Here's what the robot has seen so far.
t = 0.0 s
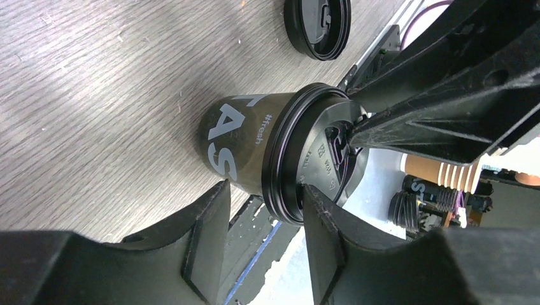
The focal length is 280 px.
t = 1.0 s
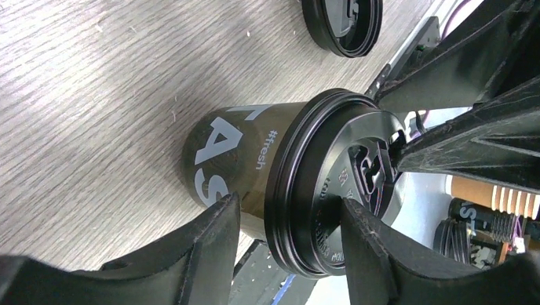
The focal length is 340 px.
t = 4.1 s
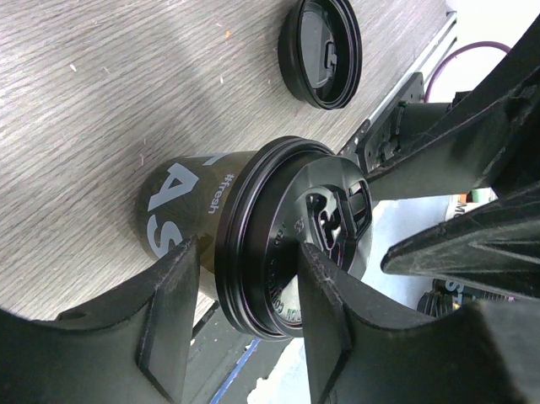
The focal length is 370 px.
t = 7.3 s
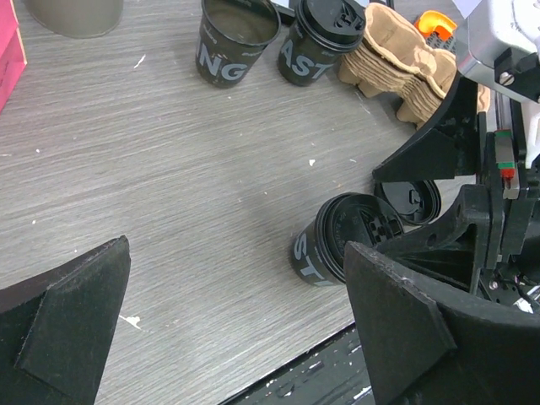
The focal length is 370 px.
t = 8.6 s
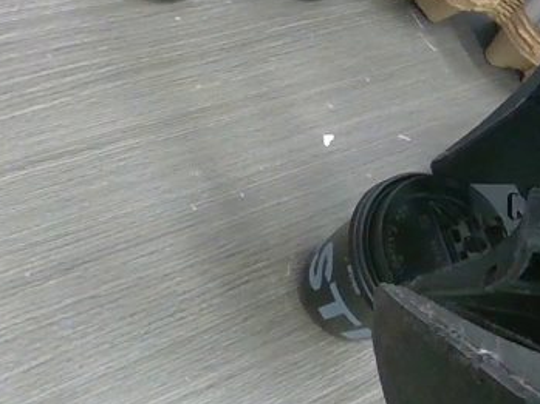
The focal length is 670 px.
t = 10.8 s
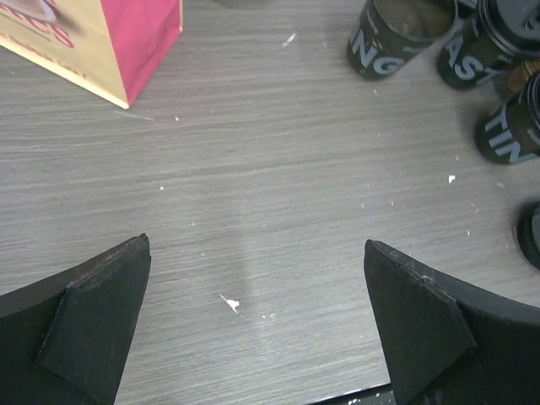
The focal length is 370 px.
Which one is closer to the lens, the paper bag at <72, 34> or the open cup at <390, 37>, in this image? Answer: the paper bag
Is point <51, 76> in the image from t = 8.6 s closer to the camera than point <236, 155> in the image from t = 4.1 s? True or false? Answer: false
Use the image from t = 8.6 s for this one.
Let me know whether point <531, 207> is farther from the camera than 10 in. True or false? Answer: false
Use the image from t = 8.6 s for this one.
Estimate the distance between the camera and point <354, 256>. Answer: approx. 13.1 in
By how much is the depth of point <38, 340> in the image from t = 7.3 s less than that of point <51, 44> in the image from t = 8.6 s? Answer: 12.8 in
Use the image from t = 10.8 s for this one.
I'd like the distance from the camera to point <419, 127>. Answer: approx. 16.7 in
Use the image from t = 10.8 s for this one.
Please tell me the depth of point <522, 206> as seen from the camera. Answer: approx. 16.9 in
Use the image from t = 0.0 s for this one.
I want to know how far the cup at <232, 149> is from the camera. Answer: approx. 6.7 in
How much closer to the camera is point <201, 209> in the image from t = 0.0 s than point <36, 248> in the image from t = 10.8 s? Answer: 8.3 in
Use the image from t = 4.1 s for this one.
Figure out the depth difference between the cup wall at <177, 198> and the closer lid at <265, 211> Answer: approx. 1.4 in
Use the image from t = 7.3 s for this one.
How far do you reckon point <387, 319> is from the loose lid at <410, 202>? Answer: approx. 16.4 in
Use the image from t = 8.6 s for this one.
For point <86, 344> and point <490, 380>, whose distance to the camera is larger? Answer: point <86, 344>
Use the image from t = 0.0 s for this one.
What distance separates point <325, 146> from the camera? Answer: approx. 6.3 in
